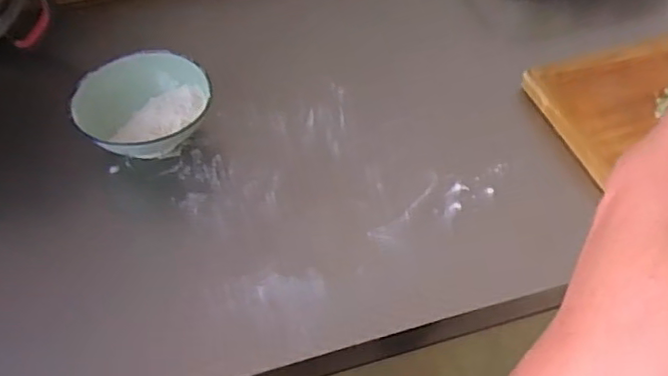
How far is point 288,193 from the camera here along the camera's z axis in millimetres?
719

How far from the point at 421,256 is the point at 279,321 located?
0.536 ft

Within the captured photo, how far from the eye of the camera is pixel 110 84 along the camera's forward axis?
76.3 cm

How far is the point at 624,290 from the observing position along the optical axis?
0.158 meters

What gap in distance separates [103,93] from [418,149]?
1.259ft

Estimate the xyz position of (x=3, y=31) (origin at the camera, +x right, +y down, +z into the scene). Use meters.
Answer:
(-0.454, -0.215, 0.866)

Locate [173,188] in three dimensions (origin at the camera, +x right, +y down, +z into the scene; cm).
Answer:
(-18.6, 0.1, 72.9)

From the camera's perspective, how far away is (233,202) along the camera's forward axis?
2.334ft

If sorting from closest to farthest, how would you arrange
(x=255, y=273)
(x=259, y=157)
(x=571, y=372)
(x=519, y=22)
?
1. (x=571, y=372)
2. (x=255, y=273)
3. (x=259, y=157)
4. (x=519, y=22)

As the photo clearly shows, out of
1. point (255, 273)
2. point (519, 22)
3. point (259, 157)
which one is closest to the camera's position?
point (255, 273)

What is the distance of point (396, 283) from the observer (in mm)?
635

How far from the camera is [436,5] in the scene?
3.448 ft

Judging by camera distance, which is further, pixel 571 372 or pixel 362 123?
pixel 362 123

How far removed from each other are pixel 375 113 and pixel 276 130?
127 millimetres

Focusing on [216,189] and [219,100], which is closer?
[216,189]

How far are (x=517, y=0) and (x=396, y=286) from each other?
578 mm

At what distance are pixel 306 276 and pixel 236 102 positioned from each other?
277 mm

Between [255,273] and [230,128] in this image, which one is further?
[230,128]

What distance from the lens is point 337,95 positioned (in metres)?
0.818

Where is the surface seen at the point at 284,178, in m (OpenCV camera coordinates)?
(-0.058, -0.011, 0.734)

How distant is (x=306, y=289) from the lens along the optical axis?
0.633m

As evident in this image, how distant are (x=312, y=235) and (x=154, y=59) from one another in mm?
295

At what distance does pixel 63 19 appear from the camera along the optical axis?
913mm
